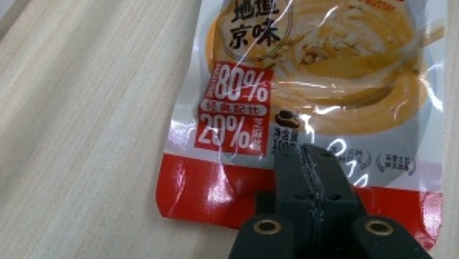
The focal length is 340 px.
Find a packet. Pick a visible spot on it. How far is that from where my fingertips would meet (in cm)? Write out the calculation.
Where the fingertips would meet: at (301, 175), depth ~ 11.4 cm
Packet: at (319, 54), depth ~ 11.3 cm
Forward = object depth - fingertip depth = 11.3 - 11.4 = -0.1 cm
Right of the fingertips ~ 0.6 cm
Down from the fingertips ~ -4.1 cm
Straight-line distance = sqrt(forward**2 + right**2 + down**2) = sqrt((-0.1)**2 + 0.6**2 + (-4.1)**2) = 4.1 cm
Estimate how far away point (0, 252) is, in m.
0.096
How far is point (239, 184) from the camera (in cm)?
9.3
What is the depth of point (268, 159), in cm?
9.4
